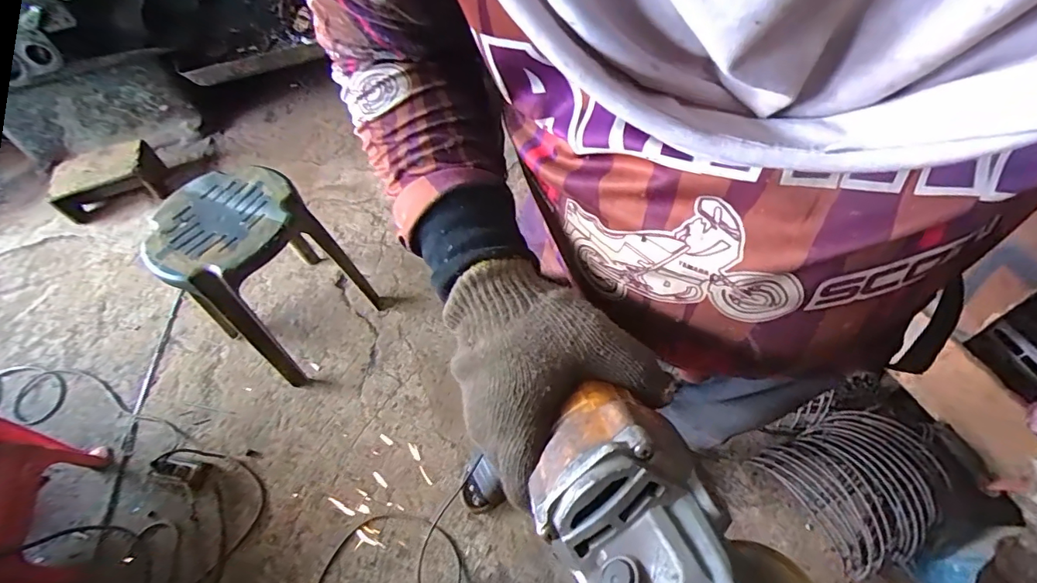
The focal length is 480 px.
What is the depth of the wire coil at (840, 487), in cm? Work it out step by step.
Edge pixels: (809, 404), (926, 540)
Physical size ≈ 35.6 cm
Apparent size = √((926 − 809)² + (540 − 404)²) = 179 px
Depth = focal length × physical size ÷ apparent size = 480 × 35.6 ÷ 179 = 95.5 cm
